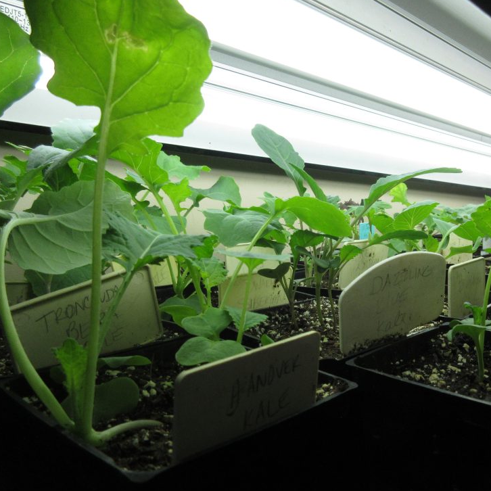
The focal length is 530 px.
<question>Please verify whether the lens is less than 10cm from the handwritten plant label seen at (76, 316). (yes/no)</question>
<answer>No</answer>
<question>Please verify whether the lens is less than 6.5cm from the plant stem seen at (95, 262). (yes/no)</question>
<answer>No</answer>
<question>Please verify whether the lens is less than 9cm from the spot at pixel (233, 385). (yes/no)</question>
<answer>No</answer>
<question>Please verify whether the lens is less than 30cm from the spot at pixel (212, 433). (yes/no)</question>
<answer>Yes</answer>
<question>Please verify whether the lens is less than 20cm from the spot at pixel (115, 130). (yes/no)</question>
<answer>Yes</answer>
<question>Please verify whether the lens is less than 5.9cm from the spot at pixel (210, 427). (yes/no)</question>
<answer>No</answer>
